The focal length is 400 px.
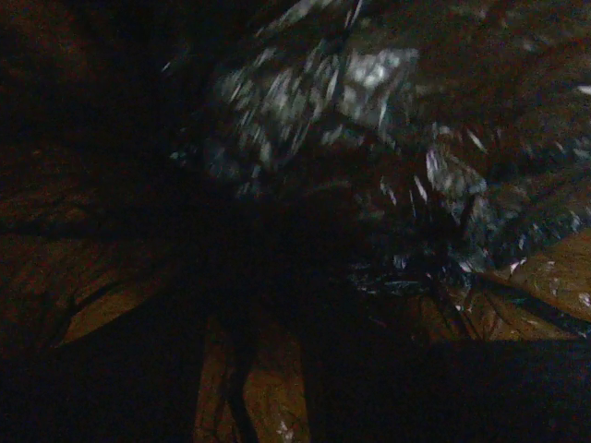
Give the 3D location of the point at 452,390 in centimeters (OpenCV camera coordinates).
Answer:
(1.2, 1.3, 3.2)

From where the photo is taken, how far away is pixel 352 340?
8.0 centimetres

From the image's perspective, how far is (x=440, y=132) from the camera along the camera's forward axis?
0.126m

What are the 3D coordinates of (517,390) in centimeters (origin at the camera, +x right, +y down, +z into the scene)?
(1.7, 1.3, 3.2)

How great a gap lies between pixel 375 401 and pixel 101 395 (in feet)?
0.119

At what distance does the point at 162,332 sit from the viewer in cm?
8.5

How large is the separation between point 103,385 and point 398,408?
0.127 feet

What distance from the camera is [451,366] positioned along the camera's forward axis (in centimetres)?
3.3

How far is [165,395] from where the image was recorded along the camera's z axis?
0.083 metres

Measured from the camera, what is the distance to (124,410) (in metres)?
0.060

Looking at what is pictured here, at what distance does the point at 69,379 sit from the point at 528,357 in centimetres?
4.7

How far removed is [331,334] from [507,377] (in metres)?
0.053

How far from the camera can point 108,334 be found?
0.080m

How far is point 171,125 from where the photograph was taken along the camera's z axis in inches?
4.88

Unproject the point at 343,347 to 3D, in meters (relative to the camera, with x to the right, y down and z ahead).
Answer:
(0.009, 0.023, 0.074)

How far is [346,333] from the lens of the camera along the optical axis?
0.273ft
